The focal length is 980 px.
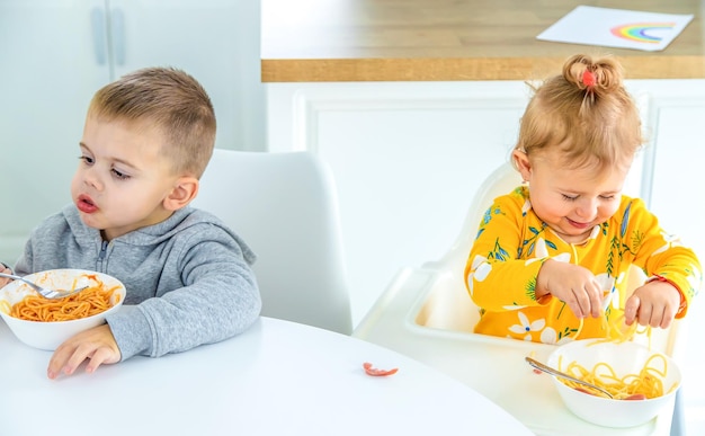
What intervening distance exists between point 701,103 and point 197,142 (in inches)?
51.5

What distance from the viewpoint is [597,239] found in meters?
1.56

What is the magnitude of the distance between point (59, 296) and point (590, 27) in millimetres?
1590

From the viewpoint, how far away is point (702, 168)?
230 cm

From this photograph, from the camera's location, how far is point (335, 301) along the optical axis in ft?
5.40

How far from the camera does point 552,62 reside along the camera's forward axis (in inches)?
84.4

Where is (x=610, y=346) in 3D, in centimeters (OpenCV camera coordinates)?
(35, 17, 132)

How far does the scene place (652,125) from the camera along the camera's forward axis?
223 cm

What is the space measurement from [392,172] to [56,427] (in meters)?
1.43

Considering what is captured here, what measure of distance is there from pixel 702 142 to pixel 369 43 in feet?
2.64

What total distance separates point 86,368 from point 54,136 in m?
1.74

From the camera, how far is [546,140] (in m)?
1.44

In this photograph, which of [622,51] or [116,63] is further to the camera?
[116,63]

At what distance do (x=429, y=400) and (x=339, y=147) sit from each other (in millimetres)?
1275

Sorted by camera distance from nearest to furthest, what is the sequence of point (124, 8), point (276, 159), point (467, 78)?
point (276, 159) < point (467, 78) < point (124, 8)

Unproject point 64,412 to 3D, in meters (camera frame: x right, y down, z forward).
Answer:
(-0.29, 0.20, 0.98)

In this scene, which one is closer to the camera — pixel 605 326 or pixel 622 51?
pixel 605 326

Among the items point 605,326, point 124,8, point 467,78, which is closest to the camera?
point 605,326

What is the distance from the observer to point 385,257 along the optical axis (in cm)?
241

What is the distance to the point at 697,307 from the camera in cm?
236

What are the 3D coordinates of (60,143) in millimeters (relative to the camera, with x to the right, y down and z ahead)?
(-802, -204, 2688)

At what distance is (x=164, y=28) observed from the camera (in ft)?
8.43

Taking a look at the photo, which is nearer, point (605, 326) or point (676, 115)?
point (605, 326)
